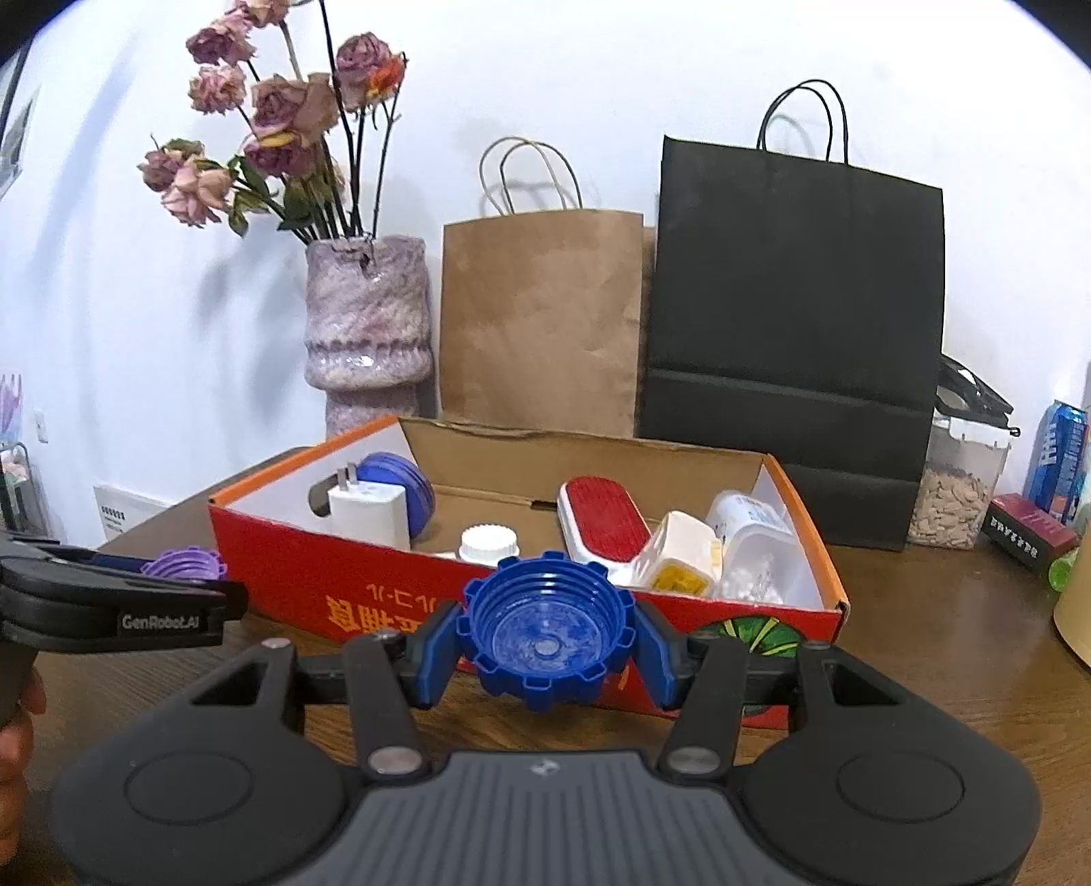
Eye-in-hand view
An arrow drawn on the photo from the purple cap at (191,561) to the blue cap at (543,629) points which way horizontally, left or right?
right

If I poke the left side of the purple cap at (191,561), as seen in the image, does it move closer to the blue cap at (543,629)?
yes

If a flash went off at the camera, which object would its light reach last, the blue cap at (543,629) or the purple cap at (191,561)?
the purple cap

